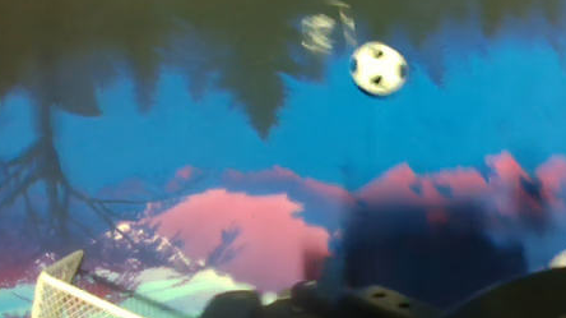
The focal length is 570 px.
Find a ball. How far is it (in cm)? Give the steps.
Location: (380, 69)
Edge pixels: (359, 88), (396, 51)
Apparent span = sqrt((396 - 359)**2 + (88 - 51)**2) = 52 px
Actual span ~ 3.6 cm
Distance from the camera = focal length * actual span / apparent span = 570 * 3.6 / 52 = 39.5 cm
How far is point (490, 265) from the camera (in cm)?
43.3
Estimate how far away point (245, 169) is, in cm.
42.5
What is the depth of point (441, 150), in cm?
42.7
